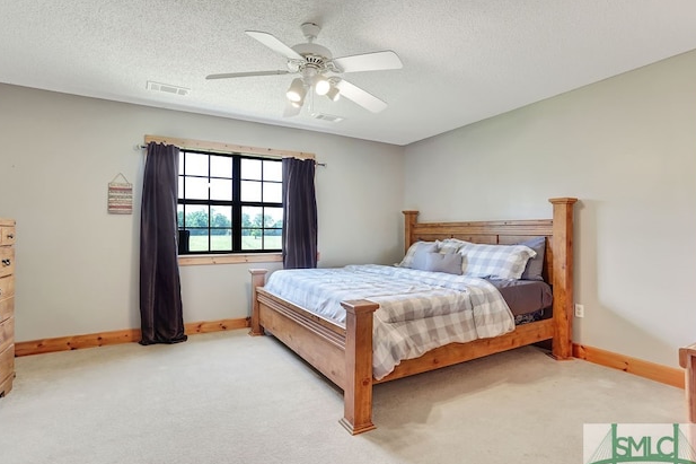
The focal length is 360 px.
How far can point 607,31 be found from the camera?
2331mm

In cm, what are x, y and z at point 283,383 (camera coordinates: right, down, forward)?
(-48, 113, 264)

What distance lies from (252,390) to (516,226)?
2981 mm

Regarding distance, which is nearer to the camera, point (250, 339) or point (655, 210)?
point (655, 210)

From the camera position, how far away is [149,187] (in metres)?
3.63

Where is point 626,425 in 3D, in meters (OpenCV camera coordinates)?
(1.63, 1.13, 2.08)

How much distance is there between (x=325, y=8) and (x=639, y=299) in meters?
3.17

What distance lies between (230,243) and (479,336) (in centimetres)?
293

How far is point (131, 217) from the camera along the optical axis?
12.0ft

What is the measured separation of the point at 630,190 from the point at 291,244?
3.35 meters

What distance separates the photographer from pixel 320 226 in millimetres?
4705

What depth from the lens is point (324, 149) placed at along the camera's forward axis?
4.74 meters

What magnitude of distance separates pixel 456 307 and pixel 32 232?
3.82 m

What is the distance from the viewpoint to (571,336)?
128 inches

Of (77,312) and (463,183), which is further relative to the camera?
(463,183)

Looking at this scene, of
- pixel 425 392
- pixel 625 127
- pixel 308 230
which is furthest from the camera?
pixel 308 230

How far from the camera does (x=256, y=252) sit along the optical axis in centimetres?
437

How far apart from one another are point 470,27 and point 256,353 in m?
3.11

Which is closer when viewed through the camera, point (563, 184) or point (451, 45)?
point (451, 45)

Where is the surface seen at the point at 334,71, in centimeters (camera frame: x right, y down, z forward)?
(-9, -107, 239)

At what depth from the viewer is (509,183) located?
12.7 feet

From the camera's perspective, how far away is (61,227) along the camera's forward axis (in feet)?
11.1

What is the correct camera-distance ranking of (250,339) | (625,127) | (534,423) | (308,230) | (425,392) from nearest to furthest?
(534,423)
(425,392)
(625,127)
(250,339)
(308,230)
